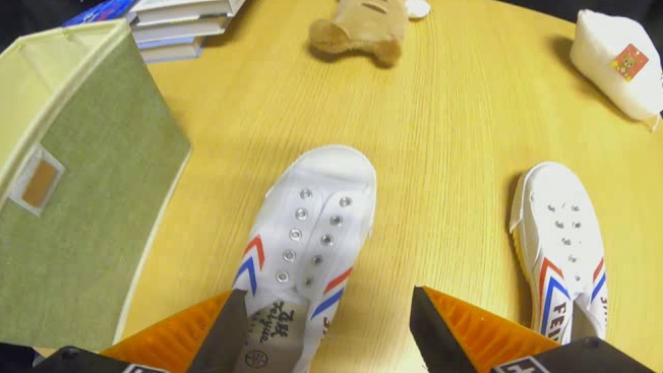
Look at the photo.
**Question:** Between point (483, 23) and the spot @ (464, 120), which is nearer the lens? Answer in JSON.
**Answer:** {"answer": "spot @ (464, 120)"}

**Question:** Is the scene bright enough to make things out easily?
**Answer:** Yes, the scene is brightly lit, though the picture is a little soft.

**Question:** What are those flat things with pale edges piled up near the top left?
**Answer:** They look like a stack of books.

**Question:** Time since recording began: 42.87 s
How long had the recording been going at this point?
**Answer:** The recording had been going for 42.87 s.

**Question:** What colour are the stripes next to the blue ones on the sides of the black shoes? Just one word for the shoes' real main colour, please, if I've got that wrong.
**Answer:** White

